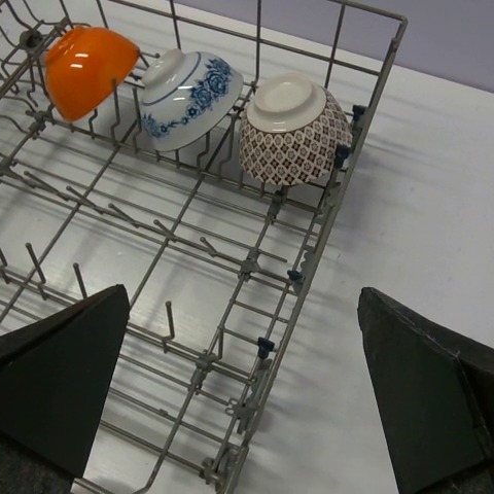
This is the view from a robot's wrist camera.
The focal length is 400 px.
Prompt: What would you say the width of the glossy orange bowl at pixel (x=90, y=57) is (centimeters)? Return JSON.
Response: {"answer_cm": 9.9}

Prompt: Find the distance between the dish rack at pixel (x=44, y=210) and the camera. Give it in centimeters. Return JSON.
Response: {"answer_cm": 45.8}

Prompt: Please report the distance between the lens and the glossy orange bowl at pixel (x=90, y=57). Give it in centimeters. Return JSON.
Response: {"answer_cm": 40.1}

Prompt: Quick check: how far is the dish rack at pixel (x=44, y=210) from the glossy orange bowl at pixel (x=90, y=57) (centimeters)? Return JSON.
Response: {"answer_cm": 17.6}

